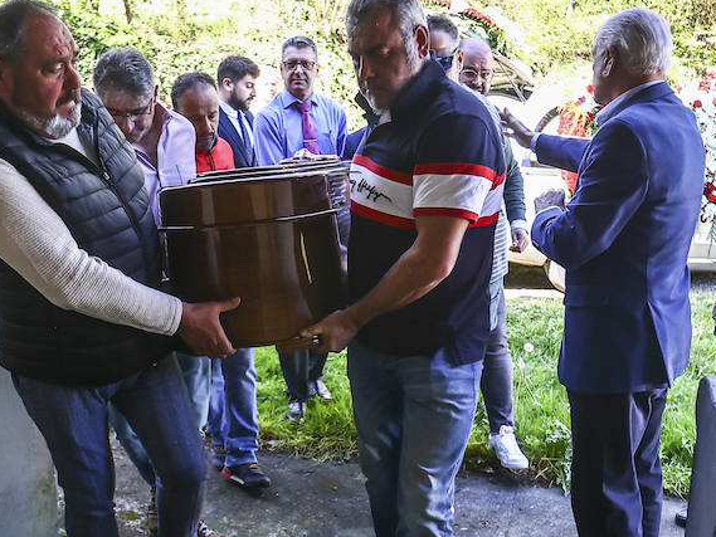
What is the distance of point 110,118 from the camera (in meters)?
2.49

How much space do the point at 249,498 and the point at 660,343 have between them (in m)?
2.05

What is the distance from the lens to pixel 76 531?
2.52 meters

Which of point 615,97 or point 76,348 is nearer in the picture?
point 76,348

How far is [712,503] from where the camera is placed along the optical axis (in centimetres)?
183

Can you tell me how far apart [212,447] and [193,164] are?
1.59 metres

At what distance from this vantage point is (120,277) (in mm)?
2227

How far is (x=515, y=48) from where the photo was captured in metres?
15.8

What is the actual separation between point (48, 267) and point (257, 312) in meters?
0.55

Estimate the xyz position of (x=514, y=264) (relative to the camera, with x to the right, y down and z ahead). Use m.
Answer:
(1.66, -0.01, 9.45)

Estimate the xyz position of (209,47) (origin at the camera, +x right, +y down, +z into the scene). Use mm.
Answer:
(-2337, -3392, 13243)

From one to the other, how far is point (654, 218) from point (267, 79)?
35.4 feet

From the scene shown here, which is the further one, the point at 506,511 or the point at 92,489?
the point at 506,511

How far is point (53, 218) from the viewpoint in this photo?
2156mm

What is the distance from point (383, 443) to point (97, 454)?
89 centimetres

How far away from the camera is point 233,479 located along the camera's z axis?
398cm

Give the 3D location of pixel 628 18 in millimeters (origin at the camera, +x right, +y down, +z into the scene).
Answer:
(806, -748, 2733)

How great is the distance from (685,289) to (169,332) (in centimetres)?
161

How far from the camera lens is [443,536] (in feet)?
7.86

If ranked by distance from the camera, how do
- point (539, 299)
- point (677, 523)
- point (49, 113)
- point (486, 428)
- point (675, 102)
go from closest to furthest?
point (49, 113) → point (675, 102) → point (677, 523) → point (486, 428) → point (539, 299)

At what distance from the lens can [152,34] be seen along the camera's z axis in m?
13.5

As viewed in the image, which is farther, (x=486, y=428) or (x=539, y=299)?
(x=539, y=299)

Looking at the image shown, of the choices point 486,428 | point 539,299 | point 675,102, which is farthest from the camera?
point 539,299
